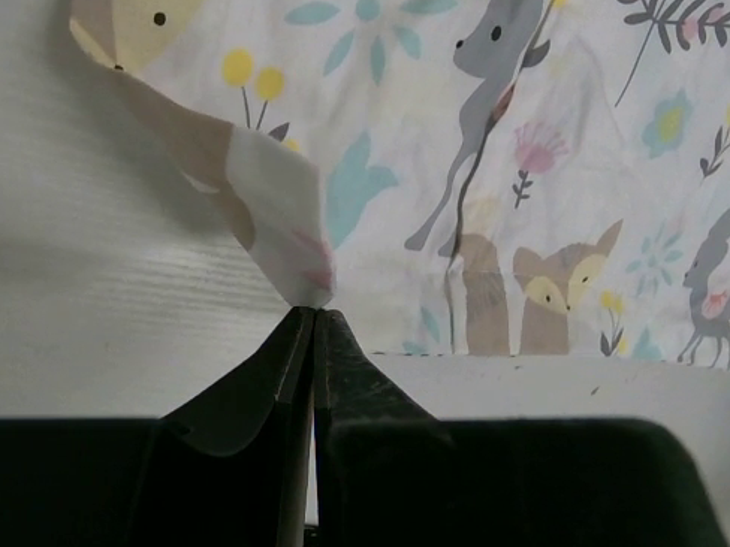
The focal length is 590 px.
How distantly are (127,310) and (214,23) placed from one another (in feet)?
0.253

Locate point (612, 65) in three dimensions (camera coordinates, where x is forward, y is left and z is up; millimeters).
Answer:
(198, -83, 71)

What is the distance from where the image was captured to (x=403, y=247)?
0.606 feet

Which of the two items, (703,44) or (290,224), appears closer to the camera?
(290,224)

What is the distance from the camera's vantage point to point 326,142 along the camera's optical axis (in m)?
0.155

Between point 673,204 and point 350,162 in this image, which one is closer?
point 350,162

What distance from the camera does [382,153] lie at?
0.165m

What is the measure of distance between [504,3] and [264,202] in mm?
88

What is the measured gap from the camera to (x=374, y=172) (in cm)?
16.6

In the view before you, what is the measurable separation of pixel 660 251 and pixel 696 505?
0.258 metres

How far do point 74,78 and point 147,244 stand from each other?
44 mm

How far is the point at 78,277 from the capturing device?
0.143 metres

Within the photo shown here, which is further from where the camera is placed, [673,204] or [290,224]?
[673,204]

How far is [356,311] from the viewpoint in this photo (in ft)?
0.611

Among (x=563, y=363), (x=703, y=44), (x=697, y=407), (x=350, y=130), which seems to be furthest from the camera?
(x=697, y=407)

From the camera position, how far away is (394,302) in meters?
0.193

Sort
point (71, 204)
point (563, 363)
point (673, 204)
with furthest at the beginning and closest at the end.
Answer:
point (563, 363) → point (673, 204) → point (71, 204)

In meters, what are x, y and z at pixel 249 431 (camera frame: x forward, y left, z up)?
(0.072, 0.014, -0.019)

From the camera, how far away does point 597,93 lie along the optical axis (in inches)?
7.90

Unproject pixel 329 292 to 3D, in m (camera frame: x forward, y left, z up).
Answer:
(0.168, 0.010, -0.005)

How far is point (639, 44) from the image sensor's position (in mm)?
200

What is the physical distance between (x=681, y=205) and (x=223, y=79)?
21.0 centimetres

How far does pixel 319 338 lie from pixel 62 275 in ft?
0.231
